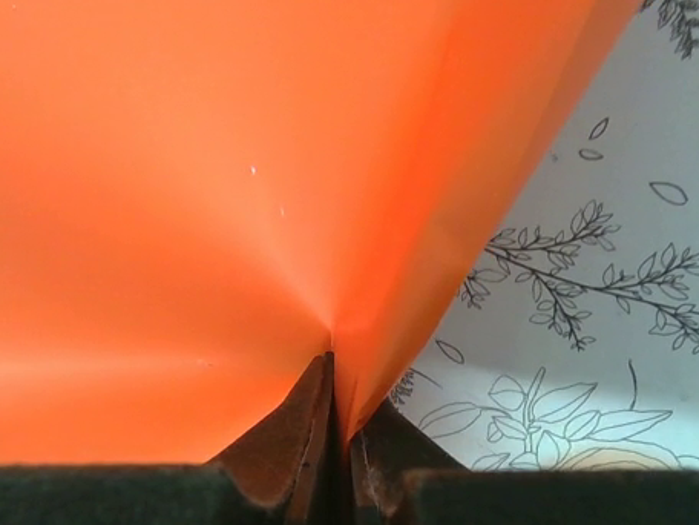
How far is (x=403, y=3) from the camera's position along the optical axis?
13.4 cm

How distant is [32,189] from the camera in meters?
0.16

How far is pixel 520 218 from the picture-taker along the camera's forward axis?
0.14m

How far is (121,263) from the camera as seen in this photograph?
164 millimetres

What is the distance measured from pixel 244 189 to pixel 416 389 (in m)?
0.07

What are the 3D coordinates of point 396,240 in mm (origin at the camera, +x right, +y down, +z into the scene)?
(11, -5, 146)

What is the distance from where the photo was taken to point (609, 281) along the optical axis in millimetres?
137

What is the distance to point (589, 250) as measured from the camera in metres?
0.14

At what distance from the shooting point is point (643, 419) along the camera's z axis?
0.14 m

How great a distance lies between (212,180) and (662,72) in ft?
0.34

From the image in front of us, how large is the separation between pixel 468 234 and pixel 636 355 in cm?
4.8

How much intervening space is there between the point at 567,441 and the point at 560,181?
0.214 ft

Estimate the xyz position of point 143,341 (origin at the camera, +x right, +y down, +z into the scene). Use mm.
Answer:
(-58, 22, 169)

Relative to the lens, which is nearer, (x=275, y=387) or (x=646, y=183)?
(x=646, y=183)

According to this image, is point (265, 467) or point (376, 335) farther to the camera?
point (376, 335)

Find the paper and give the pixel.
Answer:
[160,160]

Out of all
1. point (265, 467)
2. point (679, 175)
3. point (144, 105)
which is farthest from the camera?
point (144, 105)

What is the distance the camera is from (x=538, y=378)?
0.15 m
